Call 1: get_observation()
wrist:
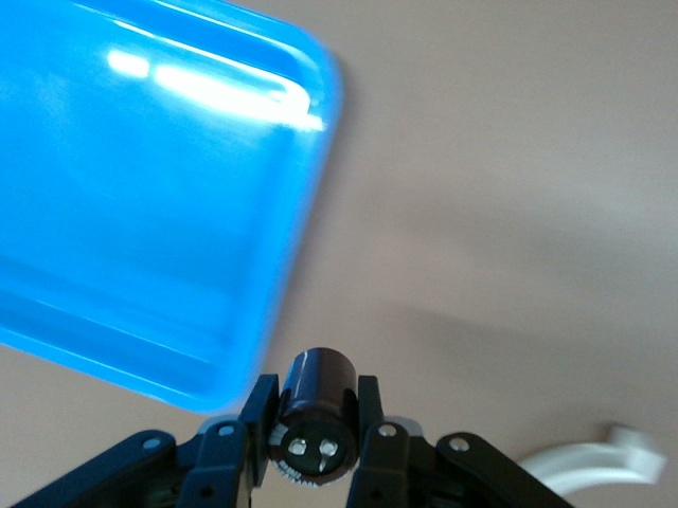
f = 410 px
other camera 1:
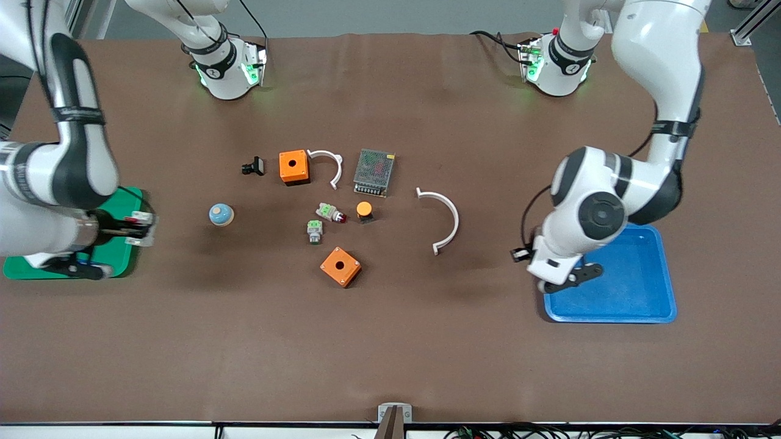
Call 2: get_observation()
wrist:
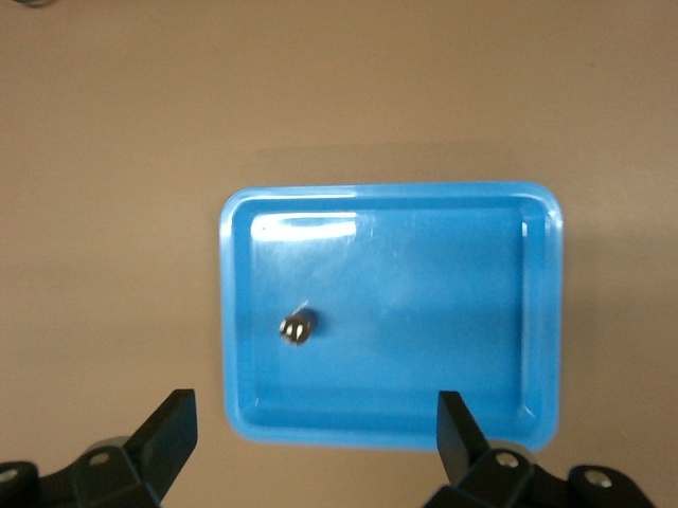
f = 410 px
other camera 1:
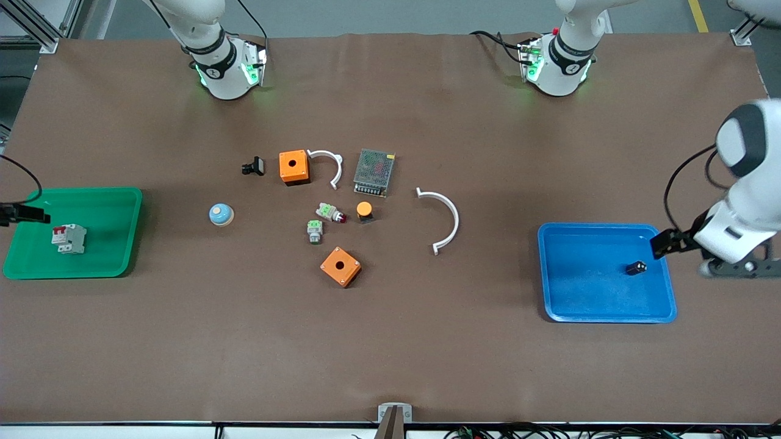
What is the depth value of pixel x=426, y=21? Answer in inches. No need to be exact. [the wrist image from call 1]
10
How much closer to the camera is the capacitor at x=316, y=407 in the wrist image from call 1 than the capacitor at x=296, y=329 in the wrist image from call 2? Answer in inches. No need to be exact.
10
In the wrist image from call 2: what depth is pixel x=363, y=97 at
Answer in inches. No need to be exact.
17
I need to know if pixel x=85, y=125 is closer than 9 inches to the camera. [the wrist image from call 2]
Nope.
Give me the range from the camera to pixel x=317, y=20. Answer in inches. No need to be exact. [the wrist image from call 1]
10
